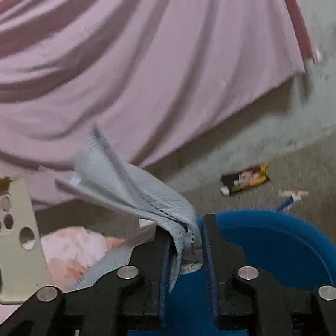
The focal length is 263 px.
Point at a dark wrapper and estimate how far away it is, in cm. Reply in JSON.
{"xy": [245, 179], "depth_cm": 114.2}
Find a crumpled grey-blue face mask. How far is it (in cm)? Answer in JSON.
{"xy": [125, 186], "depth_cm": 11.0}
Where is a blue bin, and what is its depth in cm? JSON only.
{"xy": [296, 245], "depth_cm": 25.6}
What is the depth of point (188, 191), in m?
1.23
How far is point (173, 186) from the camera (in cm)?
121.2
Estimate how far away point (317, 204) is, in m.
0.86
